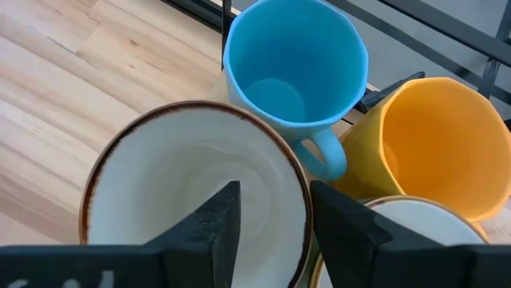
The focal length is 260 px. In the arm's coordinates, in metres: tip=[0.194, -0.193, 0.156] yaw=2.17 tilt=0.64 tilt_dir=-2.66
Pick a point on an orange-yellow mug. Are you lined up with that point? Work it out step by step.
Orange-yellow mug: pixel (447, 136)
Spot straight below the gripper: (279, 190)
Offset right in the picture ≈ 0.131 m
Offset up in the picture ≈ 0.045 m
Picture right, in the arm's axes = (cos(yaw), sin(yaw)) = (cos(2.17), sin(2.17)) = (-0.564, 0.826)
Picture up, in the arm's axes = (-sin(yaw), cos(yaw)) = (-0.826, -0.564)
Move = offset right × picture right + offset up × picture up = 0.131 × (-0.564, 0.826) + 0.045 × (-0.826, -0.564) = (-0.111, 0.083) m
Goal = tip + move = (0.194, -0.193) + (-0.111, 0.083) = (0.083, -0.110) m
Length of the move = √((-0.111)² + 0.083²) = 0.139 m
Lined up (within 0.02 m)? 0.139 ≥ 0.02, so no
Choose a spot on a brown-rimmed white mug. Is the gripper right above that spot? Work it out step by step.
Brown-rimmed white mug: pixel (188, 188)
Spot straight below the gripper: (279, 190)
Offset right in the picture ≈ -0.040 m
Offset up in the picture ≈ 0.002 m
Picture right, in the arm's axes = (cos(yaw), sin(yaw)) = (cos(2.17), sin(2.17)) = (-0.564, 0.826)
Picture up, in the arm's axes = (-sin(yaw), cos(yaw)) = (-0.826, -0.564)
Move = offset right × picture right + offset up × picture up = -0.040 × (-0.564, 0.826) + 0.002 × (-0.826, -0.564) = (0.021, -0.034) m
Goal = tip + move = (0.194, -0.193) + (0.021, -0.034) = (0.215, -0.227) m
Length of the move = √(0.021² + (-0.034)²) = 0.040 m
Lined up (within 0.02 m)? 0.040 ≥ 0.02, so no
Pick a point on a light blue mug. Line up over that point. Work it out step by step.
Light blue mug: pixel (291, 73)
Spot straight below the gripper: (279, 190)
Offset right in the picture ≈ 0.030 m
Offset up in the picture ≈ 0.111 m
Picture right, in the arm's axes = (cos(yaw), sin(yaw)) = (cos(2.17), sin(2.17)) = (-0.564, 0.826)
Picture up, in the arm's axes = (-sin(yaw), cos(yaw)) = (-0.826, -0.564)
Move = offset right × picture right + offset up × picture up = 0.030 × (-0.564, 0.826) + 0.111 × (-0.826, -0.564) = (-0.109, -0.038) m
Goal = tip + move = (0.194, -0.193) + (-0.109, -0.038) = (0.085, -0.231) m
Length of the move = √((-0.109)² + (-0.038)²) = 0.115 m
Lined up before the move (within 0.02 m)? 0.115 ≥ 0.02, so no
